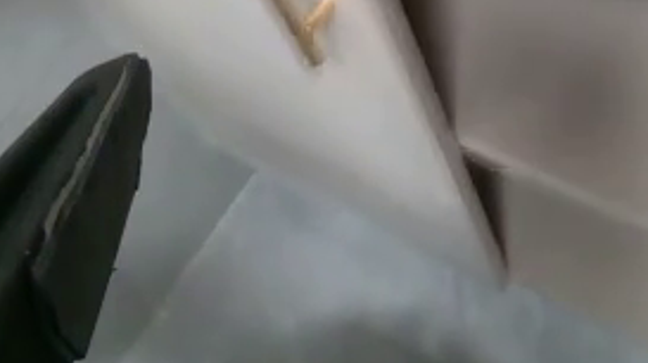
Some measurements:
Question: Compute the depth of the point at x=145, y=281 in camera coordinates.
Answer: 41.6 inches.

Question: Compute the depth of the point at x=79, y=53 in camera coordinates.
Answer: 32.2 inches.

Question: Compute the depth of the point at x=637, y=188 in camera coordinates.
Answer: 20.3 inches.

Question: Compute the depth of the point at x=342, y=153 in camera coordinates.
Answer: 28.2 inches.

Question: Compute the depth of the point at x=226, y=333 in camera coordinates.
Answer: 41.1 inches.

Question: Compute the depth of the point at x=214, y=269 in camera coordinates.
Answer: 42.9 inches.

